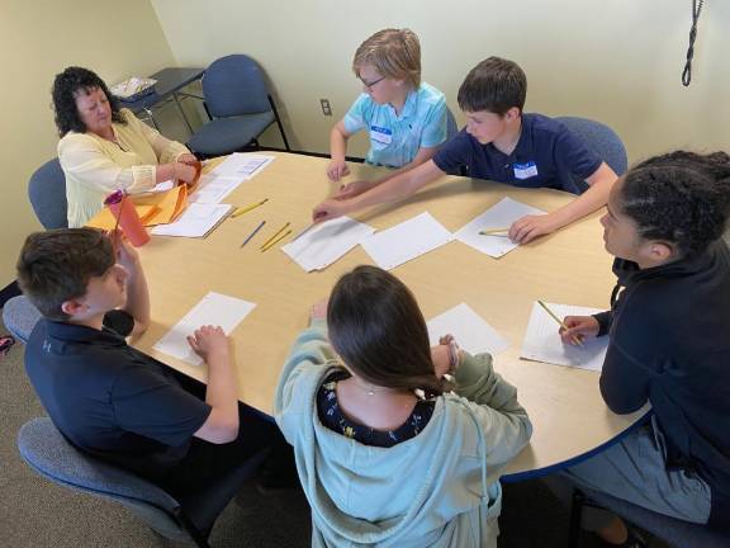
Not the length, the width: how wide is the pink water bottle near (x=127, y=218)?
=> It's about 0.07 metres across.
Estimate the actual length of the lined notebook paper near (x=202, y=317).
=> around 0.27 metres
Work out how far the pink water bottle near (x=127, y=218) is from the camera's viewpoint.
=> About 2.01 metres.
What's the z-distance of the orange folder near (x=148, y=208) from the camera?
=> Close to 2.21 metres.
